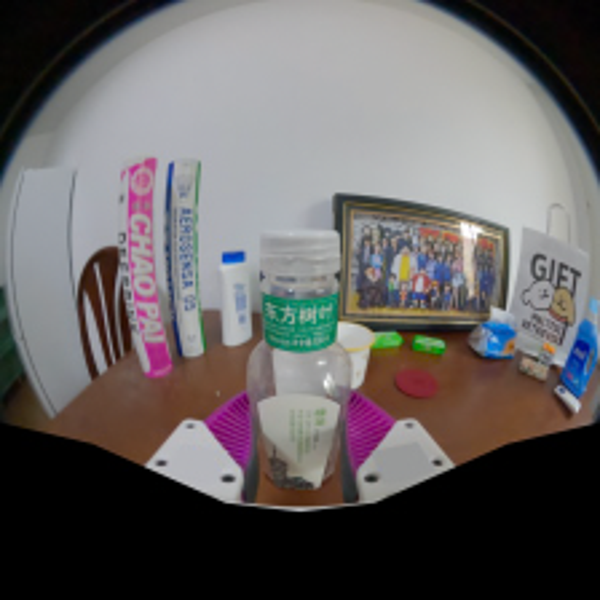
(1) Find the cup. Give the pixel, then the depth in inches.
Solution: [357, 352], 13.1 inches
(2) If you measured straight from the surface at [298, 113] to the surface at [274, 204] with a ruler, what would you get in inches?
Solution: 11.8
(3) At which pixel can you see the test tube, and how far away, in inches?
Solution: Not in frame.
